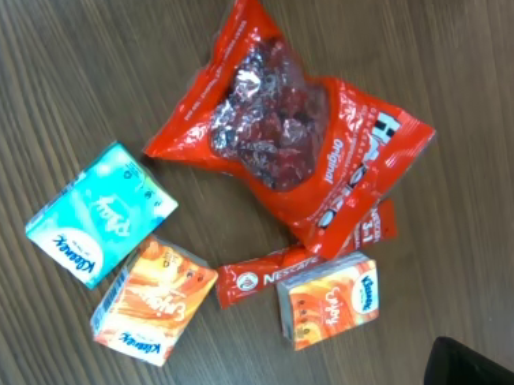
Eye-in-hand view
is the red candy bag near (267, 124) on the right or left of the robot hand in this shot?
right
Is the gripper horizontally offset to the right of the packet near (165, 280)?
yes
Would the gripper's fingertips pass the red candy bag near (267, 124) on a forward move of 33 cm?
yes
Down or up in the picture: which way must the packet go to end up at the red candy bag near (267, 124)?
up
